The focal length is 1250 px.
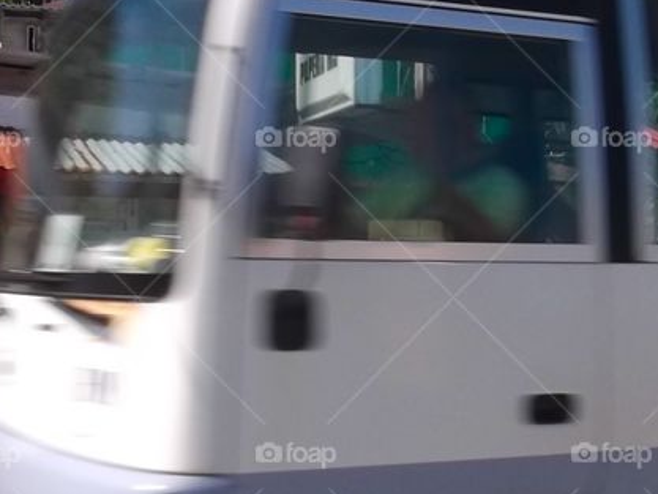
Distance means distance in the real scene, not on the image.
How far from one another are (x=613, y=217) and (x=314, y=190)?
1.05m

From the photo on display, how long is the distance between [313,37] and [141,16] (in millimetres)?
744

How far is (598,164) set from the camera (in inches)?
160

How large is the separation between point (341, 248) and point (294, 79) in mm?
512

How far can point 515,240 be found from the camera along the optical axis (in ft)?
12.9

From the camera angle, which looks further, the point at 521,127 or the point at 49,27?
the point at 49,27

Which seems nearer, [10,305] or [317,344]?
[317,344]

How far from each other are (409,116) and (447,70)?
0.21 m

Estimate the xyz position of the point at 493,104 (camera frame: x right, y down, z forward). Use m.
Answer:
(0.51, -0.45, 3.96)

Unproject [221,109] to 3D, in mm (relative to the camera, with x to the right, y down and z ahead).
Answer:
(-306, -391, 3552)

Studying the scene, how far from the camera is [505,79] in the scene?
3.99 m

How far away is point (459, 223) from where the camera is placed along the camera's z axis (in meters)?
3.85

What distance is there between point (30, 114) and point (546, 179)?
203 cm

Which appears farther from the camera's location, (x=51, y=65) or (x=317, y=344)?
(x=51, y=65)

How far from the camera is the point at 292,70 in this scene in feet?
12.0

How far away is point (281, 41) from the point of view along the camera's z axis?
3625 millimetres

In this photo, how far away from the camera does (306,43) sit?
3.68 m

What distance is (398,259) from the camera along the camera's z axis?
3.73m

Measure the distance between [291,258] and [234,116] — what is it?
0.43 metres

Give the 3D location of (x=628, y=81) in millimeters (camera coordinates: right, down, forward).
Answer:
(986, -547, 4184)

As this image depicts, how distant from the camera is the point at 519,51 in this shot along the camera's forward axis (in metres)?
4.01
